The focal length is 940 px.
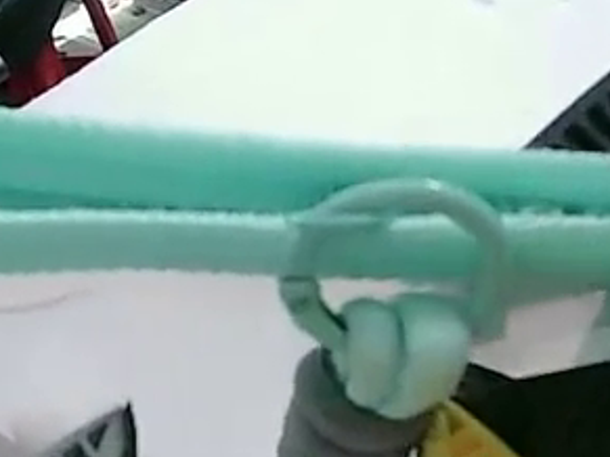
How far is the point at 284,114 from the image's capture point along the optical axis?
44.5 centimetres

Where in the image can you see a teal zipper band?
(164, 202)

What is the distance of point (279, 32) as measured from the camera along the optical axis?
49.5cm

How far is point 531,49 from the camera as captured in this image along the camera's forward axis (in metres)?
0.448

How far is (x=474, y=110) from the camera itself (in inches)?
16.72

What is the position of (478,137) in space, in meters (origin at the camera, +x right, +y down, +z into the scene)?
(0.072, -0.038, 0.411)

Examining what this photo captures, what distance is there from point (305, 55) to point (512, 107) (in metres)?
0.110

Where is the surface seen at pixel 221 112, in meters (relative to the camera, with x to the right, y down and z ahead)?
(-0.040, -0.056, 0.455)

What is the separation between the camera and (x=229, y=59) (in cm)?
48.6

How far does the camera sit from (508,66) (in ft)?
1.452

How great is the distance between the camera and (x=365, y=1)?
0.502 metres

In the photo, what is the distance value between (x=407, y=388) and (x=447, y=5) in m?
0.400

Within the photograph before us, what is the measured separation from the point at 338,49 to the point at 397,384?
37.9 centimetres

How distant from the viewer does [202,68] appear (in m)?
0.485
